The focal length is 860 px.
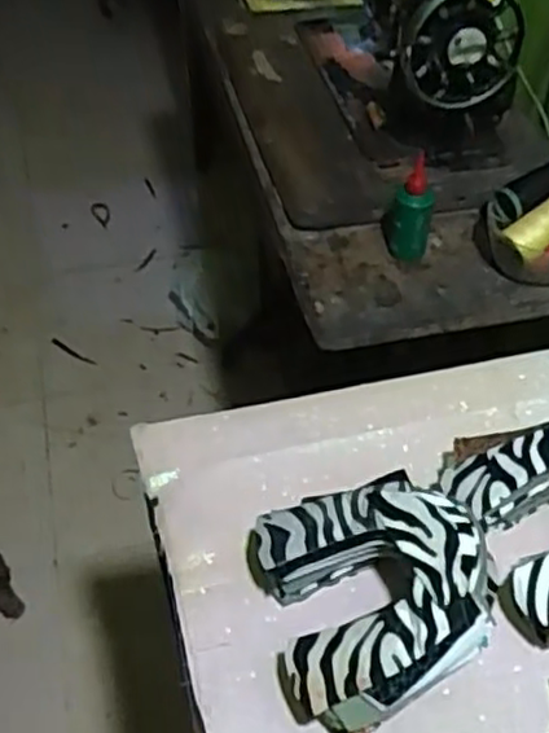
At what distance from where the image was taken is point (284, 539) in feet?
2.039

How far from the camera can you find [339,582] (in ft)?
2.134

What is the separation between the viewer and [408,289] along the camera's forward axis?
90.0 cm

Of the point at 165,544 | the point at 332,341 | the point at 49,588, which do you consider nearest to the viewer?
the point at 165,544

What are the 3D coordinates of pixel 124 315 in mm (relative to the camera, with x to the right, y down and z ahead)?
(-330, -112, 1940)

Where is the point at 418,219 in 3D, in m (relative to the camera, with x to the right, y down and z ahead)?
(0.155, -0.156, 0.915)

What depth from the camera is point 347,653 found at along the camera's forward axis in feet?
1.845

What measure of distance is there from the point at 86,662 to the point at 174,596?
0.945 metres

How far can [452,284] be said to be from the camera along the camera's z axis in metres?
0.908

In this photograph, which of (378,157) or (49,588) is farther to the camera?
(49,588)

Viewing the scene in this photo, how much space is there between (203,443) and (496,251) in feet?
1.277

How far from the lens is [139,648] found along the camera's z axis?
148.8cm

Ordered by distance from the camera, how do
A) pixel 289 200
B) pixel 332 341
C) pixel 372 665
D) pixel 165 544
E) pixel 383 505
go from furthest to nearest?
pixel 289 200 > pixel 332 341 > pixel 165 544 > pixel 383 505 > pixel 372 665

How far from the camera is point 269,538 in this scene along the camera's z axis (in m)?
0.629

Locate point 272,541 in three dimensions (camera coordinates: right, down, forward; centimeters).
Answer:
(-0.1, 12.8, 62.3)

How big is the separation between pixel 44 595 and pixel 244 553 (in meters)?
0.927

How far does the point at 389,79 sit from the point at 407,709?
2.706 ft

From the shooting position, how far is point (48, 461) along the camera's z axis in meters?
1.641

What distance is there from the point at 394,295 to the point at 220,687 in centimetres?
44.6

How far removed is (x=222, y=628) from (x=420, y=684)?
0.492ft

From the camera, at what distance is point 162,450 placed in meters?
0.736

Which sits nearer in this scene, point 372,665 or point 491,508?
point 372,665
